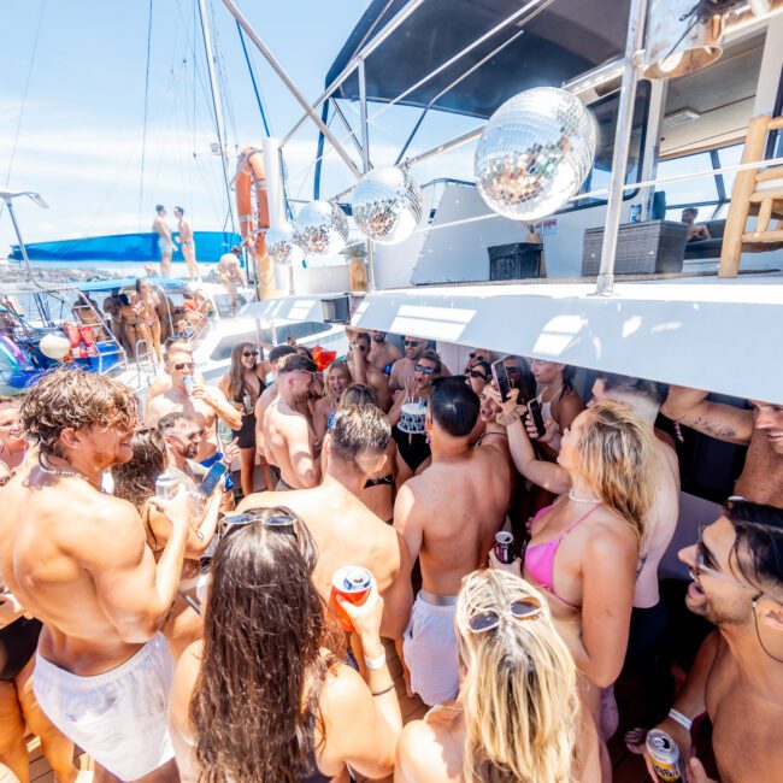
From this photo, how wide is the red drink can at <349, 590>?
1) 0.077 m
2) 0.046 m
1)
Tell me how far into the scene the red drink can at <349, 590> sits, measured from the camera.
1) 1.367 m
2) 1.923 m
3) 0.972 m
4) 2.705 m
3)
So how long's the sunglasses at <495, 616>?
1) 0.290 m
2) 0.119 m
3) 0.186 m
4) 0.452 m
2)
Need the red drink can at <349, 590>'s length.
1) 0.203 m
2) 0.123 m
2)
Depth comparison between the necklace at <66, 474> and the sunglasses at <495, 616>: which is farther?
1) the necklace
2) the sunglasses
1)
